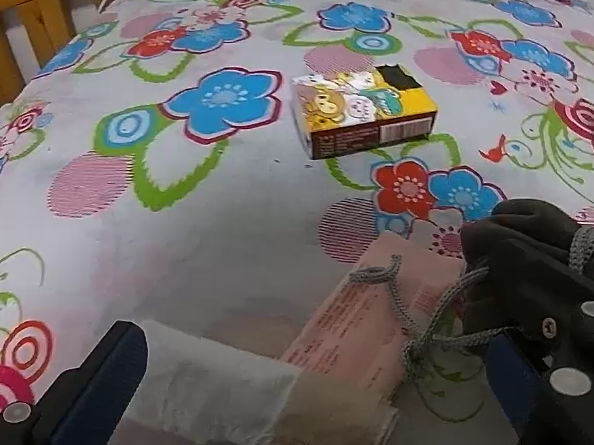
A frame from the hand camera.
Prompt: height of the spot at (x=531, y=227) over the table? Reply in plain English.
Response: Its height is 52 millimetres.

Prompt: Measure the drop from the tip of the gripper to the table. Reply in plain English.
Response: The tips are 25 millimetres up.

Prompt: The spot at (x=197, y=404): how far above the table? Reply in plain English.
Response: Its height is 15 millimetres.

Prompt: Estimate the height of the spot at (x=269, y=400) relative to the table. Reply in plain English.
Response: Its height is 18 millimetres.

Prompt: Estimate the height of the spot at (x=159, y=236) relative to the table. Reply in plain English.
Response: It's 0 millimetres up.

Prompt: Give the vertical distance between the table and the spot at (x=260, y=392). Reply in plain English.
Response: It's 19 millimetres up.

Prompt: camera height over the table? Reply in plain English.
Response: It's 144 millimetres up.

